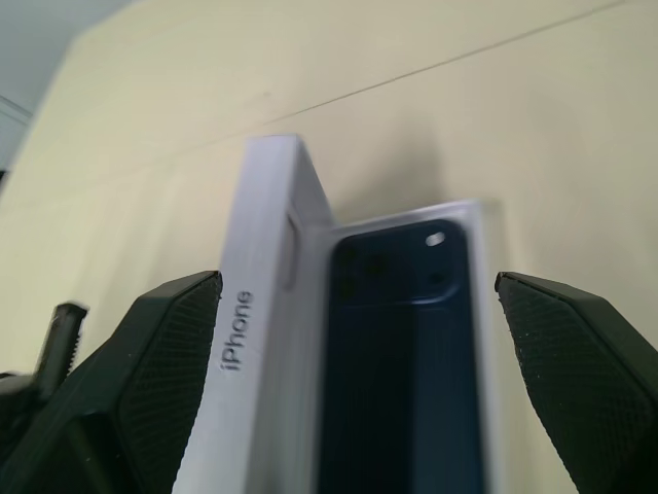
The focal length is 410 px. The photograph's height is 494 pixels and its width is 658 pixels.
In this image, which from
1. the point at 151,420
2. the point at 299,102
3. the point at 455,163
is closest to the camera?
the point at 151,420

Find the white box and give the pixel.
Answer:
(481,308)

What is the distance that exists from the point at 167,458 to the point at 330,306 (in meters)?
0.141

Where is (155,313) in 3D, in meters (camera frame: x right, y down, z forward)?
(-0.029, 0.012, 0.070)

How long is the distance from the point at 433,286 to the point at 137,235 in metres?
0.272

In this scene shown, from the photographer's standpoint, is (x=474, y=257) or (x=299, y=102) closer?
(x=474, y=257)

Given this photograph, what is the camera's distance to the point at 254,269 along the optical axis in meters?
0.154

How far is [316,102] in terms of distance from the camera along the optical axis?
28.6 cm

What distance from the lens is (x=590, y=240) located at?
0.163 metres

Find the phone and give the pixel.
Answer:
[402, 339]

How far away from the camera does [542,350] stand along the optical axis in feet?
0.268

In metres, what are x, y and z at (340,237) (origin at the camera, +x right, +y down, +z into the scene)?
(0.009, -0.005, 0.222)

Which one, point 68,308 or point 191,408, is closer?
point 191,408

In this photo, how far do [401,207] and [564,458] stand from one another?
0.150 meters

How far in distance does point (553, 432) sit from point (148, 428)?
7.3 centimetres

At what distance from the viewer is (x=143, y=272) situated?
12.89 inches

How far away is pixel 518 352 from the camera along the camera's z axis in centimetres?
9.2

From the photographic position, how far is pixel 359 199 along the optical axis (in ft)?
0.748

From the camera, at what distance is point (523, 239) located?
17.4 cm
